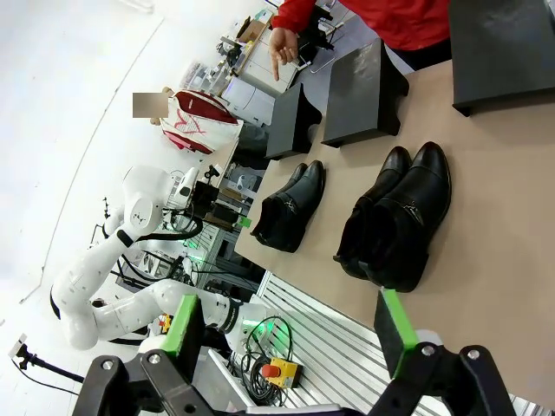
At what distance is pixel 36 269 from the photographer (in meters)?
3.69

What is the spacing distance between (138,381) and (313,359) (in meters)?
0.80

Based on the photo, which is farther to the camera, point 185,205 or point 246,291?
point 246,291

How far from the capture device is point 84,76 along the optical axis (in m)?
3.79

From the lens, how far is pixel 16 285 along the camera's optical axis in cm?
335.0

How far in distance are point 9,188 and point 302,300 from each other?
4801 mm

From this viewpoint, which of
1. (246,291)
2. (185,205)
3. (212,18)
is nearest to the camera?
(185,205)

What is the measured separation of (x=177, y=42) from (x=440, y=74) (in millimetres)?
4867

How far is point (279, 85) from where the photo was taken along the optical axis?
4299mm

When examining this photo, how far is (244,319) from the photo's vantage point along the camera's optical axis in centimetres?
102.6

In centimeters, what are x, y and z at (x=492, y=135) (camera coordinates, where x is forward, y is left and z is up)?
(42.3, -35.4, 13.0)

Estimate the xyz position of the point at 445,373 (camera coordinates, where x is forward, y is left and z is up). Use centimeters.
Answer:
(8.9, -5.8, -5.5)

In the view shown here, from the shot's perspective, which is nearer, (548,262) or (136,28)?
(548,262)

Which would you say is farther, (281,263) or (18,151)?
(18,151)

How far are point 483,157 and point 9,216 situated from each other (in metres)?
5.30

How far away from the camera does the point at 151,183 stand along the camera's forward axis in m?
0.73

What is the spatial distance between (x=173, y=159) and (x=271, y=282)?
3.91 m

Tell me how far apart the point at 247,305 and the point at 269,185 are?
45.0 centimetres

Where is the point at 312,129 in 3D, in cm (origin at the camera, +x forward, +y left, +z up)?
(103.2, -11.6, 28.6)

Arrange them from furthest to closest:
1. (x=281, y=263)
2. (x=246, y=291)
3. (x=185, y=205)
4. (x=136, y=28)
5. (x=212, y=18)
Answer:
(x=212, y=18)
(x=136, y=28)
(x=246, y=291)
(x=281, y=263)
(x=185, y=205)

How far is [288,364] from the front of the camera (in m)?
0.81

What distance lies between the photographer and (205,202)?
2.571 feet

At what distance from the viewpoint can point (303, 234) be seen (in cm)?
83.7
